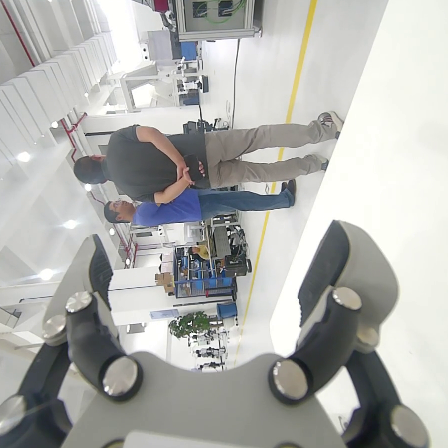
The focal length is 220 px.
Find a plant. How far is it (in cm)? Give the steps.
Pixel: (196, 322)
Endpoints: (170, 330), (208, 318)
Span in pixels = sqrt((208 - 170)^2 + (330 - 318)^2) = 40 px
Actual span ≈ 108.4 cm
Distance = focal length * actual span / span in pixels = 220 * 108.4 / 40 = 596.2 cm
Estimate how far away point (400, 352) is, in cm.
30.3
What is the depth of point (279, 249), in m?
2.571
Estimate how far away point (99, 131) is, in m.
5.458
